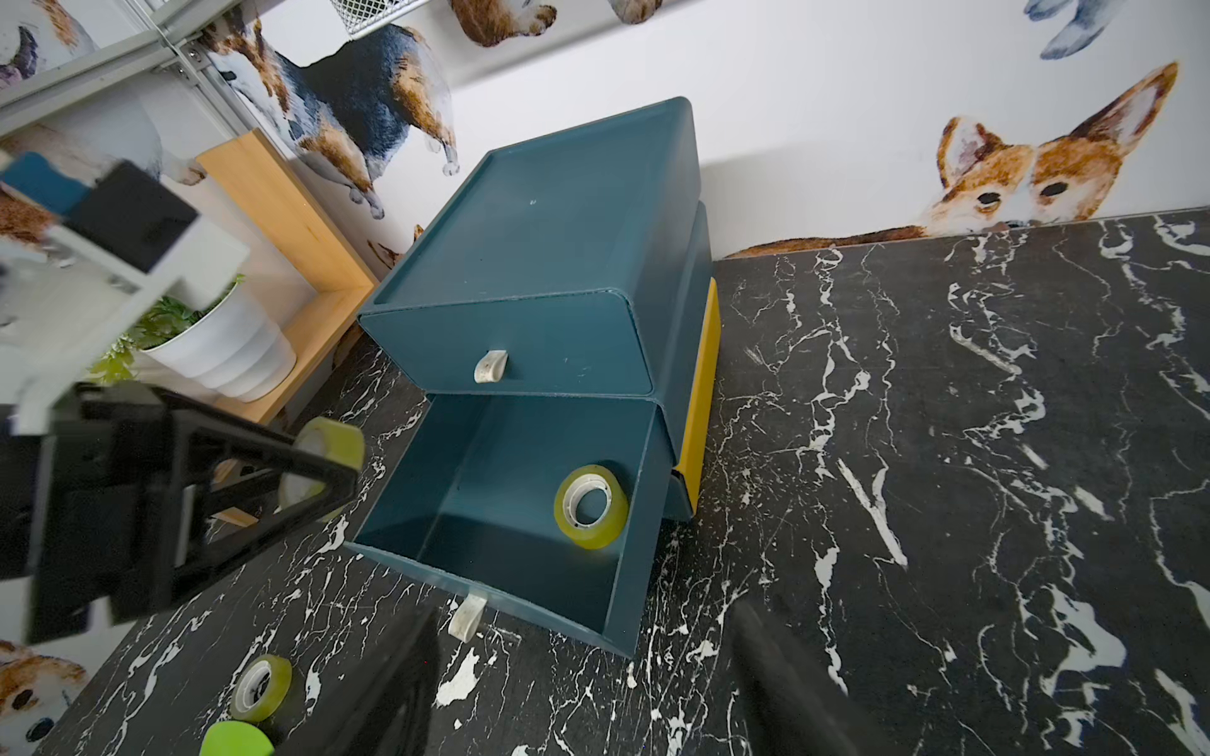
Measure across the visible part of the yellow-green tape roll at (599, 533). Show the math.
Real size ~ 4.7 cm
Opposite edges: (565, 534), (617, 482)
Apparent size = sqrt((617 - 565)**2 + (534 - 482)**2) = 74 px
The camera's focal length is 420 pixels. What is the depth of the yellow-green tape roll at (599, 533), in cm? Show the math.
Depth = focal length * real size / apparent size = 420 * 4.7 / 74 = 26.7 cm
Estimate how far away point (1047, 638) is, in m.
0.24
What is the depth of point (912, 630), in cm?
26.0
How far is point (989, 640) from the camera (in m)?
0.24
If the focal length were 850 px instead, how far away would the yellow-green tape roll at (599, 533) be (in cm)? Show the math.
Depth = focal length * real size / apparent size = 850 * 4.7 / 74 = 54.0 cm
